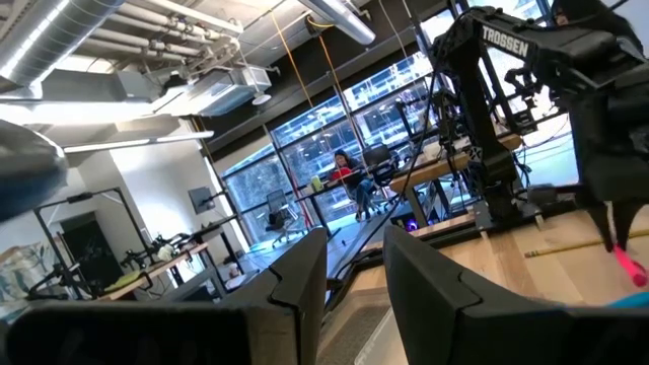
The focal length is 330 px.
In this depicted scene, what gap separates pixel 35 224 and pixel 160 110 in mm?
2060

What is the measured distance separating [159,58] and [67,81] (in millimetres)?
986

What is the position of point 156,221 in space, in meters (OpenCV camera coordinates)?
(-2.325, 0.486, 4.468)

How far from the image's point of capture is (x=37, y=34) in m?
2.366

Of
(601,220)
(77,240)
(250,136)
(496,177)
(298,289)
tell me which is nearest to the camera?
(298,289)

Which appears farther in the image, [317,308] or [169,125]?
[169,125]

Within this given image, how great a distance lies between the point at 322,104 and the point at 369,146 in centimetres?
99.4

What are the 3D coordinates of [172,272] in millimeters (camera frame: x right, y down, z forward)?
(-1647, 923, 3499)

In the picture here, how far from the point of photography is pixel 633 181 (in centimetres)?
35.3

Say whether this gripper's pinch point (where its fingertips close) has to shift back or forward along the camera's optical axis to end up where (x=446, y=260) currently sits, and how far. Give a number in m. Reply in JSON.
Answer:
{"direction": "back", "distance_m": 0.031}

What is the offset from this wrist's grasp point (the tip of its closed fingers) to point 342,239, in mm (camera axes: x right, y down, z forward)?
(185, 660, 4047)

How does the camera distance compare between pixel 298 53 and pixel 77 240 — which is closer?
pixel 77 240

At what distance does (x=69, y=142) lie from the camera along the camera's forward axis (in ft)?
13.080

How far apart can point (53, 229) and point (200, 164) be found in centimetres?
236.2

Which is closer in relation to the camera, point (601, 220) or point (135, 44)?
point (601, 220)

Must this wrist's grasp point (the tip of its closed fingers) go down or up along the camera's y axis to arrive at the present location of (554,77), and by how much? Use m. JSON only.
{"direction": "up", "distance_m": 0.156}

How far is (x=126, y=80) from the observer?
365.1 centimetres

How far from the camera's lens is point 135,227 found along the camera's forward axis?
3.976m

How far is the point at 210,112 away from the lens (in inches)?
210.04

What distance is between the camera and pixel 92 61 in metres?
3.595

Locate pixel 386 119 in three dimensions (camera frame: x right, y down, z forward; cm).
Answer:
(84.6, -94.1, 462.8)

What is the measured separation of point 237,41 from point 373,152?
7.556ft

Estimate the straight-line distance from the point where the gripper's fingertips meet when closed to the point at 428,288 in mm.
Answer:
41

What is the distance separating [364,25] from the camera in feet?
13.866

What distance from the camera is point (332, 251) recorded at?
395.2 centimetres

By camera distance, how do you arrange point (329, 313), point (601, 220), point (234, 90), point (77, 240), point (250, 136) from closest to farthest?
point (601, 220), point (329, 313), point (77, 240), point (234, 90), point (250, 136)

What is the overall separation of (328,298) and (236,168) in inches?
199.70
